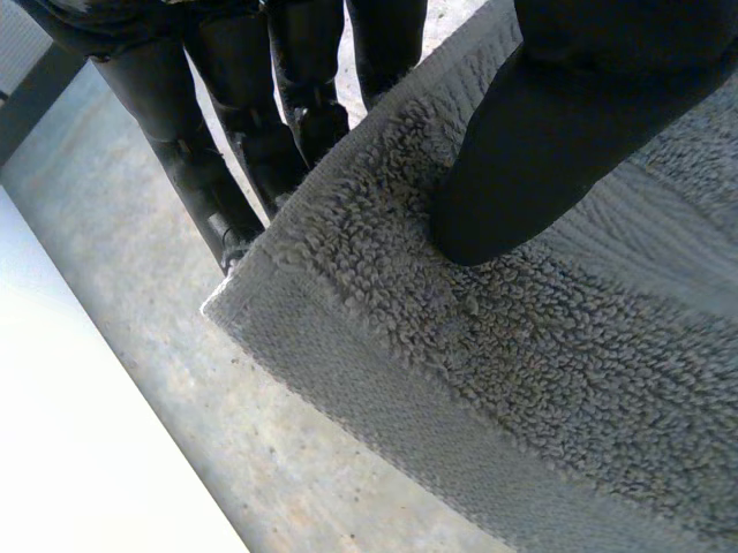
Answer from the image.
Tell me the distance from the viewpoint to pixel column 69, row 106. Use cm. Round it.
Estimated at 102 cm.
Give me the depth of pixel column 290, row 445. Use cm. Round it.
Its depth is about 59 cm.
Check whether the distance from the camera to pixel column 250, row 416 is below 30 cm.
no
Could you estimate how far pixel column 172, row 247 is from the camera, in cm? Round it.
The camera is 77 cm from pixel column 172, row 247.
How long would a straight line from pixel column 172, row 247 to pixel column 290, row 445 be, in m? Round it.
Around 0.40 m, point to point.
